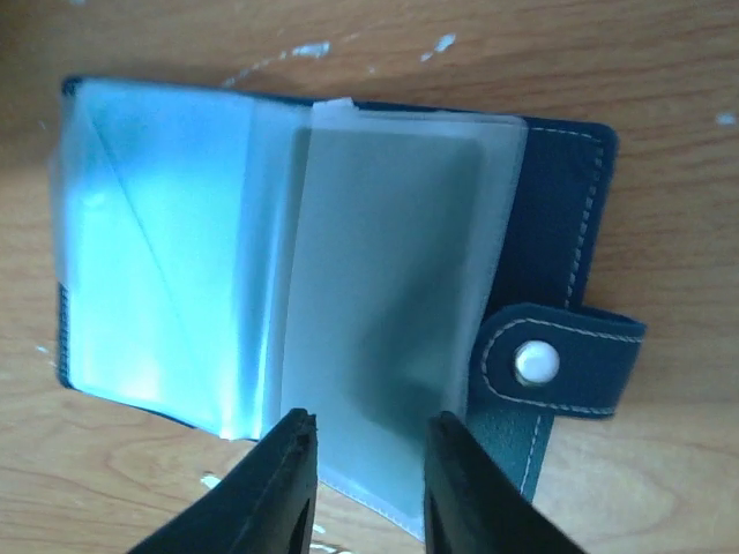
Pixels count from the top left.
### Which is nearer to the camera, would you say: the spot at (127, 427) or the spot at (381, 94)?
The spot at (381, 94)

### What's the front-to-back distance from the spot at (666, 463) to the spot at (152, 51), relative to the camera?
23 millimeters

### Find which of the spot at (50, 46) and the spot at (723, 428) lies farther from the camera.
The spot at (50, 46)

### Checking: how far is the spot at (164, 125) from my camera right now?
119 millimeters

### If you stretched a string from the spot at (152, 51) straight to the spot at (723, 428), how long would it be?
183 millimeters

